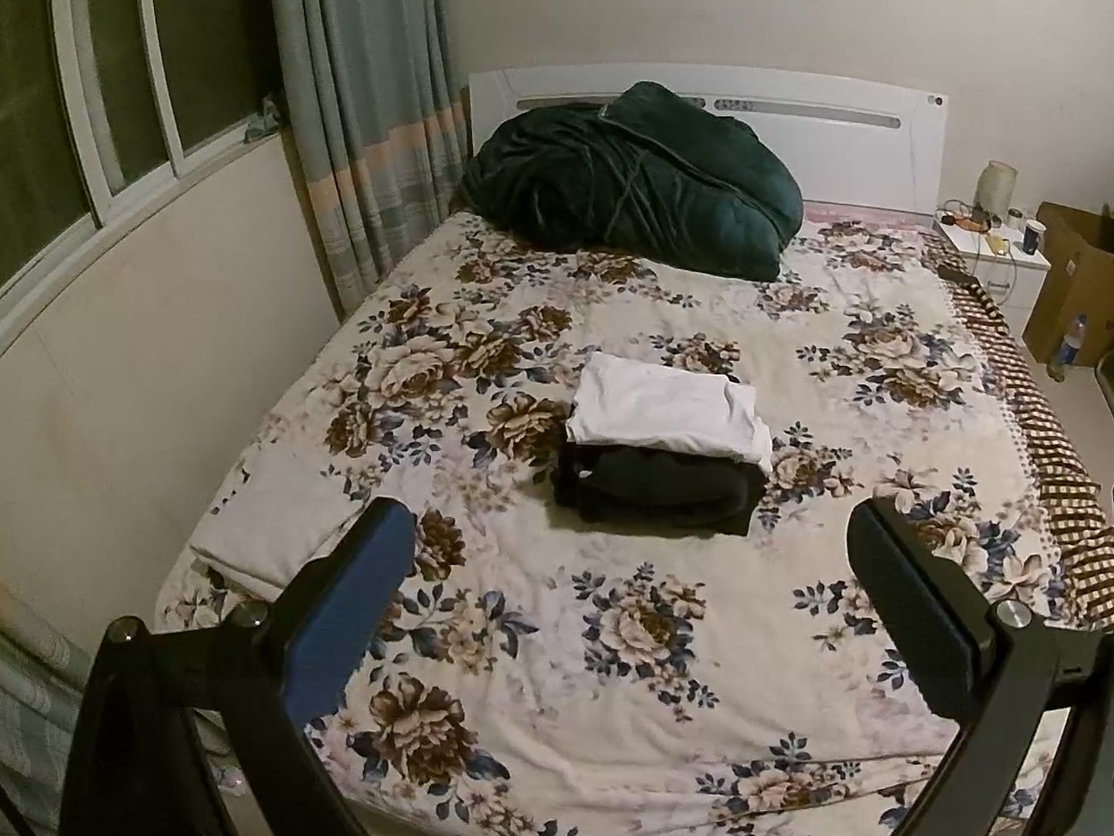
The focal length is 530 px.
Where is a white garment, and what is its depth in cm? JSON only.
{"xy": [625, 400], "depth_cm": 76.9}
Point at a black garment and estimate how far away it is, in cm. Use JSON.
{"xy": [606, 482], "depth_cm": 70.3}
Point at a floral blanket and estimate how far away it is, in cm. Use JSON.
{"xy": [563, 692], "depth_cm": 54.7}
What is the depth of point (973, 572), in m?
0.62
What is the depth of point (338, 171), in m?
1.26
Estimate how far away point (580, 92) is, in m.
1.71
